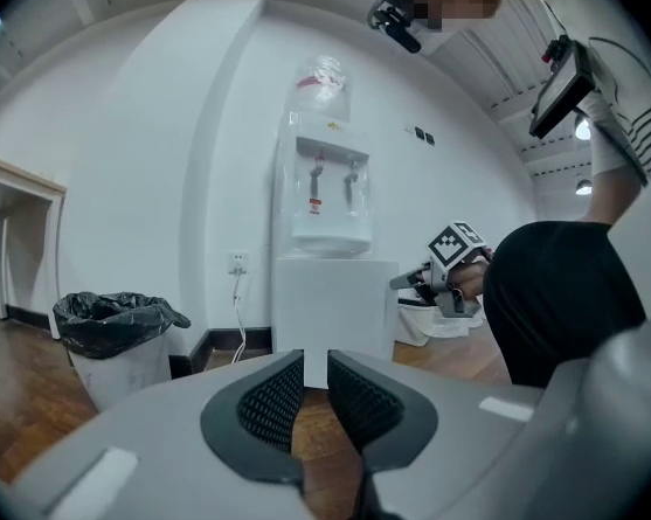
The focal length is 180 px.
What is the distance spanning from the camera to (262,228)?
0.72m

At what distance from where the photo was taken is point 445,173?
1206 millimetres

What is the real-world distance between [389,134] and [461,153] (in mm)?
934

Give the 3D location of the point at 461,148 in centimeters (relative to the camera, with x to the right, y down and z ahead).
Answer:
(131.8, -108.3, 133.3)

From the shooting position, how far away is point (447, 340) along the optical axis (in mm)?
811

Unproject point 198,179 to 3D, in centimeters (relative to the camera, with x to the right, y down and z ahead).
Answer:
(-44.8, -29.5, 51.3)

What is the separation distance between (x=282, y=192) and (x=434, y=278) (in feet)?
1.33

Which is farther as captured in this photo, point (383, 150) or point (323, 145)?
point (383, 150)

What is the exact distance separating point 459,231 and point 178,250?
647 millimetres

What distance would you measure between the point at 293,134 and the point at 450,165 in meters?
1.46

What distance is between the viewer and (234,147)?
674 mm

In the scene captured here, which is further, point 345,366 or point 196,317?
point 196,317

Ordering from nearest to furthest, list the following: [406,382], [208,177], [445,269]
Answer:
1. [406,382]
2. [445,269]
3. [208,177]

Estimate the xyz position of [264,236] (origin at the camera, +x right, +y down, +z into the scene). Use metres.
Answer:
(-0.257, -0.101, 0.719)

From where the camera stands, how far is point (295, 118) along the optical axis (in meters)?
0.45

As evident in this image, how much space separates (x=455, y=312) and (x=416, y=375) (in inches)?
10.94

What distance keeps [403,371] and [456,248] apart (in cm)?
26.6

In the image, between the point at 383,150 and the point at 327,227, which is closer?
the point at 327,227

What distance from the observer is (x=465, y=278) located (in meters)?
0.27

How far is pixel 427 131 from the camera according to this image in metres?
1.16

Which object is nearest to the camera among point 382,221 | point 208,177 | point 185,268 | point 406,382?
point 406,382

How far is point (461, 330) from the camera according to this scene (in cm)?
80.3

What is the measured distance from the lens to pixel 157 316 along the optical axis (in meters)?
0.25
